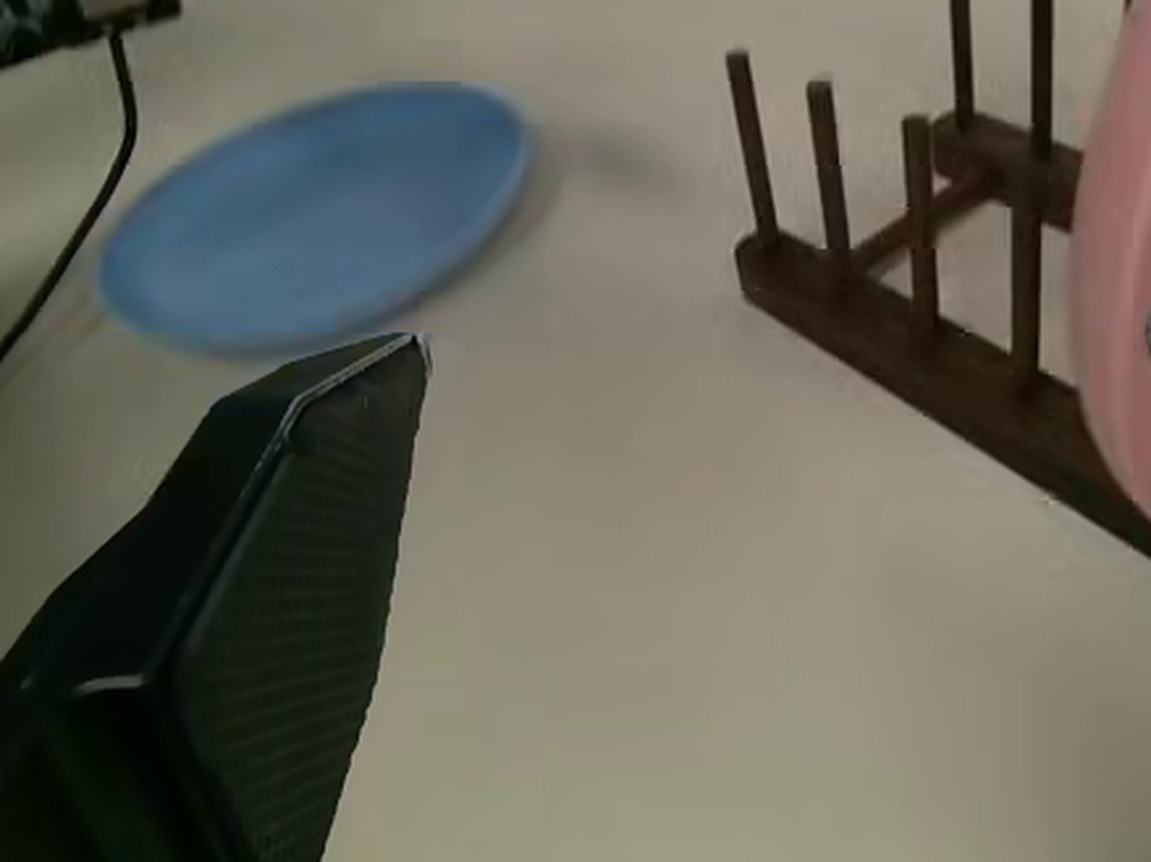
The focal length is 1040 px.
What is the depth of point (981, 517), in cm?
27.8
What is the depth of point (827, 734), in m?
0.239
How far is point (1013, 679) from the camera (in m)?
0.241
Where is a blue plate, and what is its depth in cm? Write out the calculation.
Pixel: (245, 224)
Edge pixels: (112, 310), (525, 137)
Size in pixels = sqrt((525 - 112)**2 + (310 - 137)**2) = 448 px
Real size ~ 18.2 cm
Depth = focal length * real size / size in pixels = 1040 * 18.2 / 448 = 42.2 cm
